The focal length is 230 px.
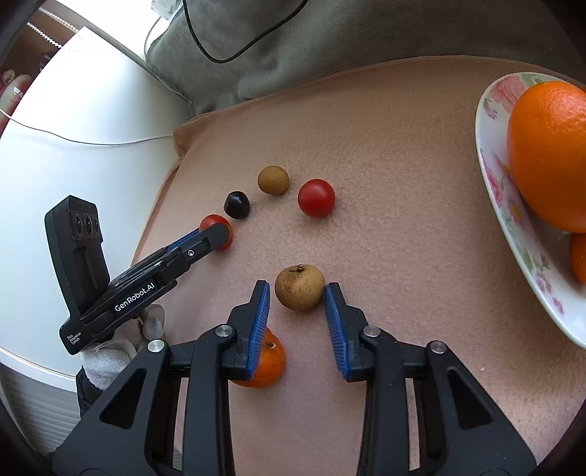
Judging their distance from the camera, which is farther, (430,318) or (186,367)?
(430,318)

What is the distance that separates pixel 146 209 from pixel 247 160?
24.8 cm

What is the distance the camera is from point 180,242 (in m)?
0.193

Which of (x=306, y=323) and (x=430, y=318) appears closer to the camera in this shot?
(x=430, y=318)

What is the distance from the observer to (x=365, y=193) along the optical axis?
0.141 meters

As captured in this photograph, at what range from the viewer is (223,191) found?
0.244 metres

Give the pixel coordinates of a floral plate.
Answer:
(494,176)

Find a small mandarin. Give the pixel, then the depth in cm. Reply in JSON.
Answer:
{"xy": [266, 361], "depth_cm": 10.3}

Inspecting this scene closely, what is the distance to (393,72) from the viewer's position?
157mm

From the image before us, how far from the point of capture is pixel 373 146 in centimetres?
15.1

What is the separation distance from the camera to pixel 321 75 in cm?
20.1

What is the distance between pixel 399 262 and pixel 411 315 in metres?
0.030

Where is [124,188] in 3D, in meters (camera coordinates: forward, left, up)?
(0.308, 0.298, 0.076)

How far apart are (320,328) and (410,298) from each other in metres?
0.054

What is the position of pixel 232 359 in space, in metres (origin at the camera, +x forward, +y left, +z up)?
(0.067, 0.021, -0.044)

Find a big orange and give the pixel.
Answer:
[549,154]

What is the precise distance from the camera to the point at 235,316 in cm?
9.0

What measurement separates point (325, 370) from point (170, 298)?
196 millimetres

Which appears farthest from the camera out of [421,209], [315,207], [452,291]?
[315,207]

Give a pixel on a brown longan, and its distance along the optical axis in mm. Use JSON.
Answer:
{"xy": [299, 287], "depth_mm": 118}

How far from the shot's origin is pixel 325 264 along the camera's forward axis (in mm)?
139
